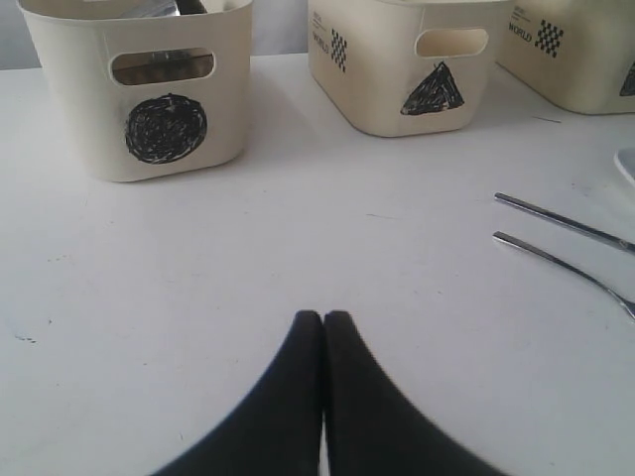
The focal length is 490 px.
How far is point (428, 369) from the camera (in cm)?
29.3
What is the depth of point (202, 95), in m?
0.40
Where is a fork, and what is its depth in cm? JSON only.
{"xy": [627, 304], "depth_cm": 35.2}
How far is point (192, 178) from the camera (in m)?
0.44
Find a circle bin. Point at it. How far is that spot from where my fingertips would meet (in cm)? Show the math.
Where the fingertips would meet: pixel (322, 346), depth ≈ 12.0 cm
Circle bin: pixel (149, 89), depth ≈ 37.5 cm
Forward = object depth - fingertip depth = 37.5 - 12.0 = 25.5 cm
Right of the fingertips ≈ -12.9 cm
Down from the fingertips ≈ -12.8 cm
Straight-line distance = √(forward² + right² + down²) = √(25.5² + (-12.9)² + (-12.8)²) = 31.3 cm
